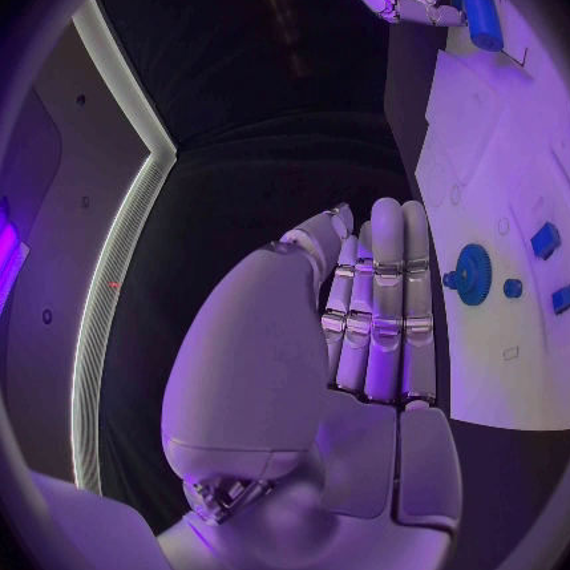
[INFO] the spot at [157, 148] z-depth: 1.245 m
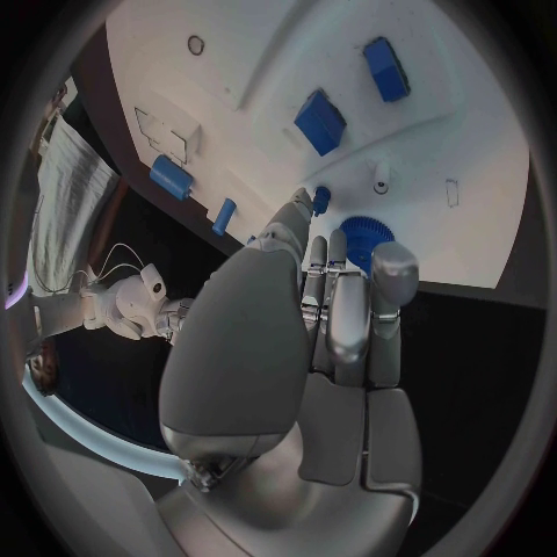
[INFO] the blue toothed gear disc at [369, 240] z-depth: 0.130 m
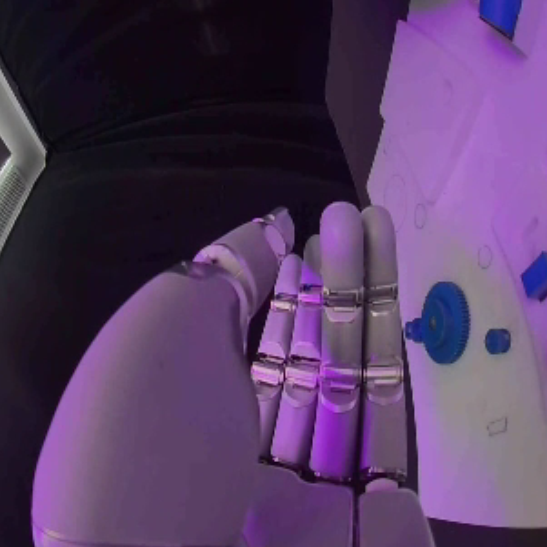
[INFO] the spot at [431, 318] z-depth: 0.215 m
